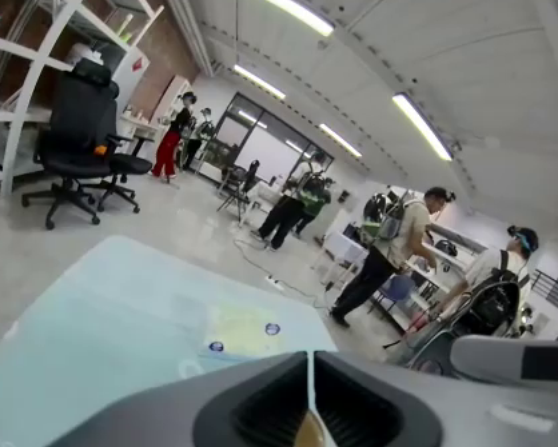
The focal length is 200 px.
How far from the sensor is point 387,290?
2.771 meters

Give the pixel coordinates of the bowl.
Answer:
(306, 444)

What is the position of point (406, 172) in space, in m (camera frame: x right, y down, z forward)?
(3.040, -1.332, 4.314)

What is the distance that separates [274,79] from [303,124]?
1.349 meters

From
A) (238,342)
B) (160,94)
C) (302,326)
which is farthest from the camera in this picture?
(160,94)

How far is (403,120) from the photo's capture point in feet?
8.846

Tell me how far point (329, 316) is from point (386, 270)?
0.799 meters

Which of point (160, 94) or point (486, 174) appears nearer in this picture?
point (486, 174)

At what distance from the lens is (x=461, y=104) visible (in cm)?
159.7

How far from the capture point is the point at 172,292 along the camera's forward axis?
37.9cm

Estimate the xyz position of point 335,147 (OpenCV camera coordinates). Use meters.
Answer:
(1.410, -1.991, 4.972)

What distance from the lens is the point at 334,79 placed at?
291.7 centimetres

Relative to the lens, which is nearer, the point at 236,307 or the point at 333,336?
the point at 236,307

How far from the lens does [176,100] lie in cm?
388.5

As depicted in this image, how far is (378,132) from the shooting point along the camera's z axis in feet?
11.829

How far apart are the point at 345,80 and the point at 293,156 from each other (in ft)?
8.117

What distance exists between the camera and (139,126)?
2.793m

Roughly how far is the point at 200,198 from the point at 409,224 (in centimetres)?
323.3
